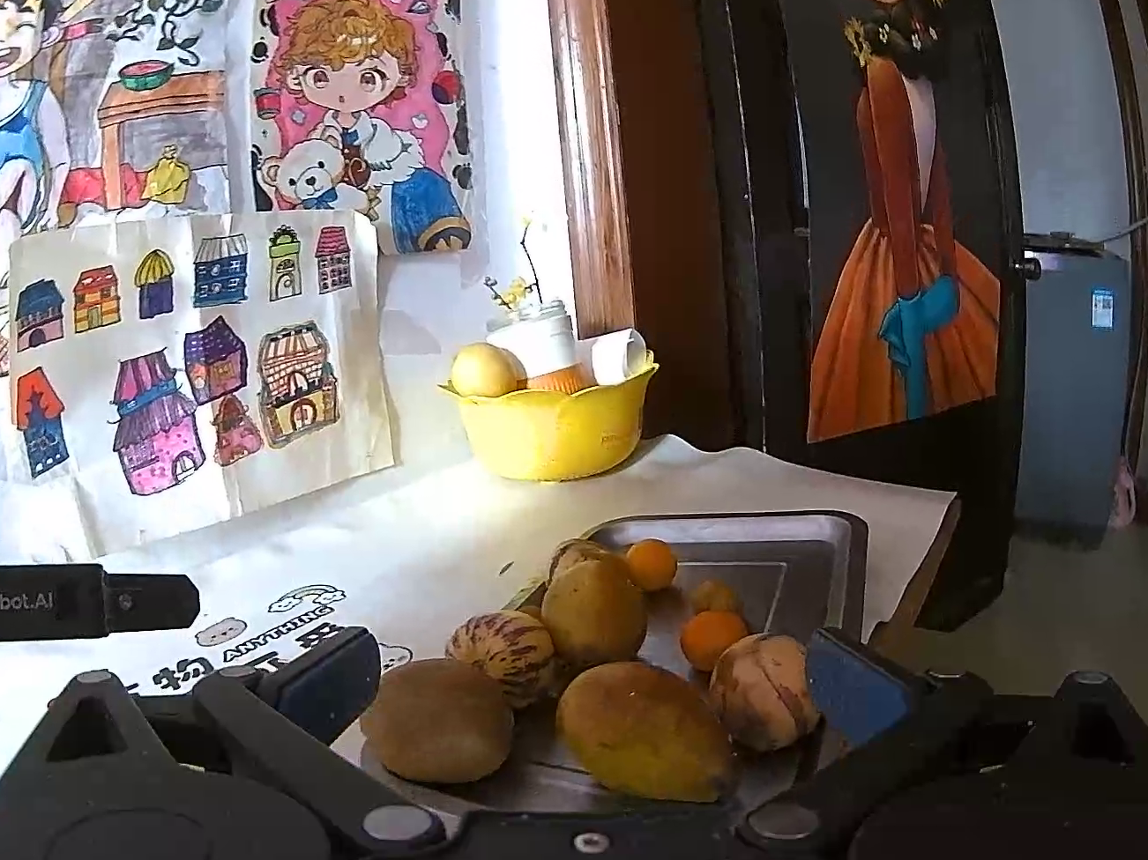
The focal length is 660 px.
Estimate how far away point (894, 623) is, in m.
0.35
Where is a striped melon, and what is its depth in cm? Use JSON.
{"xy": [508, 644], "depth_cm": 28.7}
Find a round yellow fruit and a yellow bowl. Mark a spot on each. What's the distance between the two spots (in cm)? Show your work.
Round yellow fruit: pixel (484, 370), depth ~ 55.6 cm
Yellow bowl: pixel (533, 433), depth ~ 57.2 cm
Offset across the image ~ 6.7 cm
Depth offset = 57.2 - 55.6 = 1.6 cm
Distance = sqrt(offset across the image**2 + depth offset**2) = sqrt(6.7**2 + 1.6**2) = 6.9 cm
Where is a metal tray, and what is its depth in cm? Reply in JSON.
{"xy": [793, 568], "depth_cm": 39.6}
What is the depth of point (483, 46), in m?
0.63
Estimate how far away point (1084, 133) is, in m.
1.51
